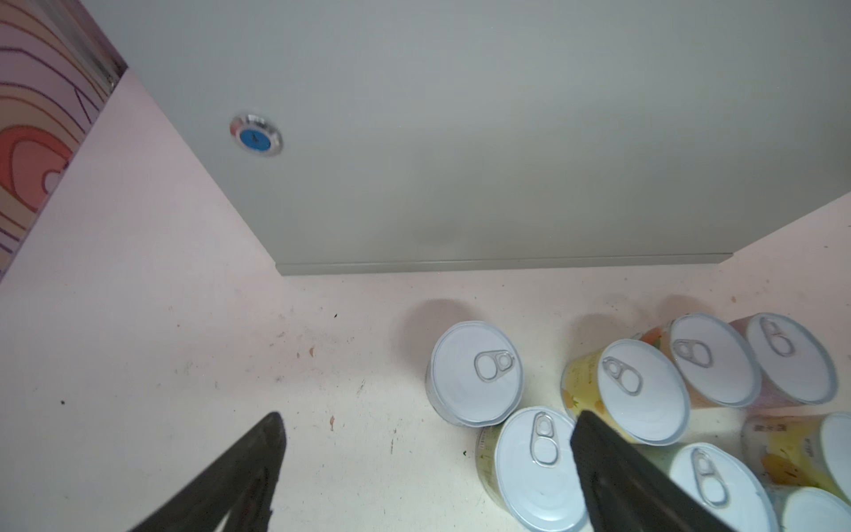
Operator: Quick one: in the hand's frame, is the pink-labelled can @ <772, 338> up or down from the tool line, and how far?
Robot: 93 mm down
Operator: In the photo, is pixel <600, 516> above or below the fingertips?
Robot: below
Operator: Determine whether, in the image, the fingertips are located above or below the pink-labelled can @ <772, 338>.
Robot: below
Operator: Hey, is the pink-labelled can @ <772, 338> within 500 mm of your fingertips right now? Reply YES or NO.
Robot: YES
